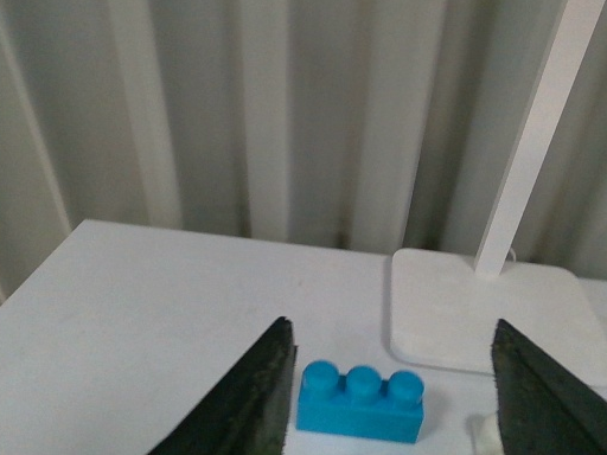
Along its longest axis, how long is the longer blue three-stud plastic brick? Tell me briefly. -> I make the longer blue three-stud plastic brick about 0.093 m.
